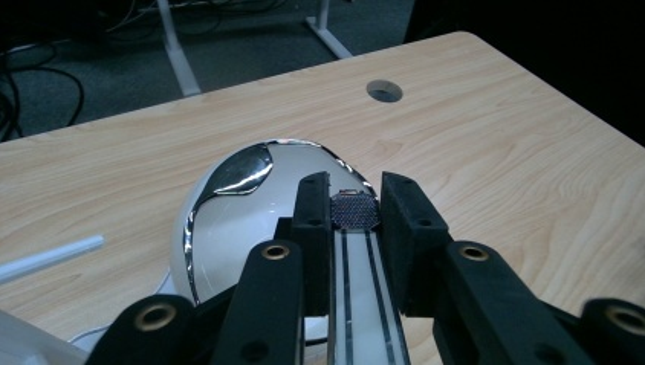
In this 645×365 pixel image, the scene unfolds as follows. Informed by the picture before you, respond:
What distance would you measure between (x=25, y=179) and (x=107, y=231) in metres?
0.10

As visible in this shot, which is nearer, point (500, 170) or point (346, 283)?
point (346, 283)

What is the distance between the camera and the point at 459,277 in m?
0.06

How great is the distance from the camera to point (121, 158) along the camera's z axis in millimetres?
328

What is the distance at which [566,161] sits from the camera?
0.40 meters

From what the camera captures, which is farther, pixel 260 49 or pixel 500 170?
pixel 260 49

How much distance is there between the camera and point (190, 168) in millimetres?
330

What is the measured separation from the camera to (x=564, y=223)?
0.34 meters

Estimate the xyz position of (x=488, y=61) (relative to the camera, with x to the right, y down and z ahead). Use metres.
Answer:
(0.262, -0.191, 0.521)

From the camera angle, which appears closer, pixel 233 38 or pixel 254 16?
pixel 233 38

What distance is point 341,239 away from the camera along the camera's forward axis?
9.6cm

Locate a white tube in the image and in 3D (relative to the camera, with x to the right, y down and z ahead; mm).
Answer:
(45, 258), at (-118, 32, 140)

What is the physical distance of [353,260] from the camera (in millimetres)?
88

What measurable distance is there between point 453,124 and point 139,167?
1.180ft

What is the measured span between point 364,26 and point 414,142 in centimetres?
174.7

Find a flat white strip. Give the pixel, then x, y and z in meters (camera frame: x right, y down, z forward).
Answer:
(364, 304), at (0.009, 0.028, 0.075)

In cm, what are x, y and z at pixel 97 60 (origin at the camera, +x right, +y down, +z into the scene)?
(-100.5, -54.5, 146.7)

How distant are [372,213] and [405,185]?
0.062 ft

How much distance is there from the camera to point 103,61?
146.6cm
